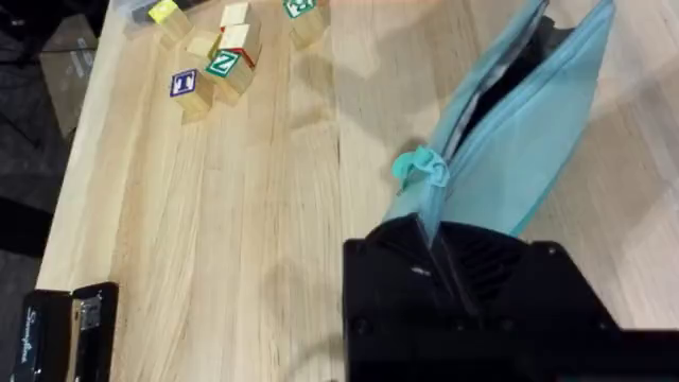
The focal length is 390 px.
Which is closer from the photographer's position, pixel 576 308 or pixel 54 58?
pixel 576 308

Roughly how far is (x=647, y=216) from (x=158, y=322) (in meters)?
0.381

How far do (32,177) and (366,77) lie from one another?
1.974 metres

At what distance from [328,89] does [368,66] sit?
1.74 inches

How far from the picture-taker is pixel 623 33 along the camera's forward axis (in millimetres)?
311

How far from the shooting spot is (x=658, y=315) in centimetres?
23.8

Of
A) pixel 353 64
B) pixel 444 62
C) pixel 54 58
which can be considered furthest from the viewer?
pixel 54 58

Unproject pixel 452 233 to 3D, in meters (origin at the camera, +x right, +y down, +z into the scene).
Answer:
(0.050, 0.016, 0.166)

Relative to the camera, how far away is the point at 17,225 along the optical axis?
114.9 centimetres

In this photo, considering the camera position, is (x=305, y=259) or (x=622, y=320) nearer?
(x=622, y=320)

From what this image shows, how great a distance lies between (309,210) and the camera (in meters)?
0.331

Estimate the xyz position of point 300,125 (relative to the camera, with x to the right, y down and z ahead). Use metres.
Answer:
(-0.034, -0.066, 0.366)

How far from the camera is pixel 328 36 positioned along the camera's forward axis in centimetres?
39.9

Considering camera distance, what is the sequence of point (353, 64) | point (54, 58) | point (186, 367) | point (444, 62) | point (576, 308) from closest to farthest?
point (576, 308) → point (186, 367) → point (444, 62) → point (353, 64) → point (54, 58)

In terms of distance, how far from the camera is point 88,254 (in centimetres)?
38.6

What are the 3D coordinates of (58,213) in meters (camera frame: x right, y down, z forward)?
(-0.301, 0.020, 0.420)

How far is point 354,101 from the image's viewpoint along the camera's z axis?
35.9cm

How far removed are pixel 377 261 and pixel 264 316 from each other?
188 mm

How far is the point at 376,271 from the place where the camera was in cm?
14.5

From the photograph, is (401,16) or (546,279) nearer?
(546,279)

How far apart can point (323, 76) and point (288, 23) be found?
0.091 metres

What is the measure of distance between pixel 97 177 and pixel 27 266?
5.064 ft

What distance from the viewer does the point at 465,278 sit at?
0.142 metres
